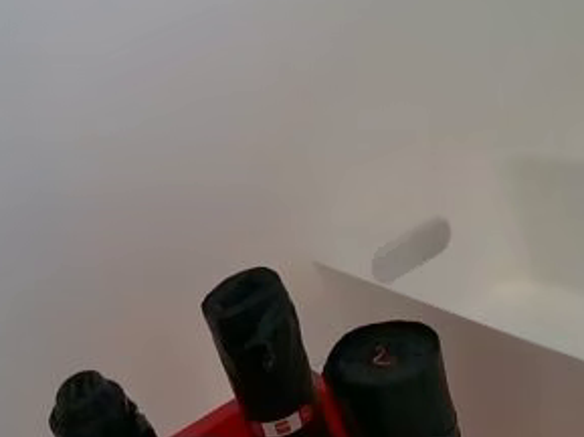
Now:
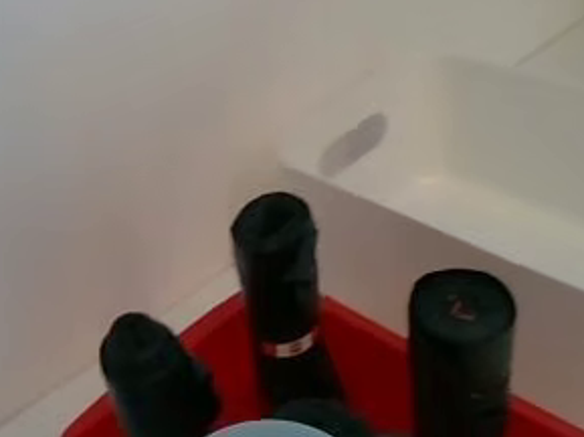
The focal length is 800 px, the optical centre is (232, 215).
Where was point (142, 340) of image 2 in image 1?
[83, 391]
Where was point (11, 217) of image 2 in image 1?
[46, 310]
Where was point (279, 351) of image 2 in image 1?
[266, 430]
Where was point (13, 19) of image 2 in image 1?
[39, 130]
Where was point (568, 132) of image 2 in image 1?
out of view
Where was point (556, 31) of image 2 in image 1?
out of view
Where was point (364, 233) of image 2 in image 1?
hidden
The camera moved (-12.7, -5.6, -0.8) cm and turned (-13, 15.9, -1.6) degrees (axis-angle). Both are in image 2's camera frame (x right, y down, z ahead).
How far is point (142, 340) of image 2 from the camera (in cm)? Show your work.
In image 1: (83, 391)
Lens distortion: small
With the camera's turn undone = (83, 391) rotated by (13, -15.9, 1.6) degrees = (-163, 206)
Disparity in x = -163 - 142 = -305 px
Pixels from centre = -163 - 232 = -395 px
Depth = (focal length * move right - pixels from centre * move ahead) / disparity = (800 * (-12.7) - (-395) * (-0.8)) / (-305) = (-10160 - 316) / (-305) = -10476 / (-305) = 34.3 cm
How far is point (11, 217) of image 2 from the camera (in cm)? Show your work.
In image 1: (46, 310)
Lens distortion: small
With the camera's turn undone = (46, 310) rotated by (13, -15.9, 1.6) degrees = (-212, 118)
Disparity in x = -212 - 11 = -223 px
Pixels from centre = -212 - 232 = -444 px
Depth = (focal length * move right - pixels from centre * move ahead) / disparity = (800 * (-12.7) - (-444) * (-0.8)) / (-223) = (-10160 - 355.2) / (-223) = -10515.2 / (-223) = 47.2 cm
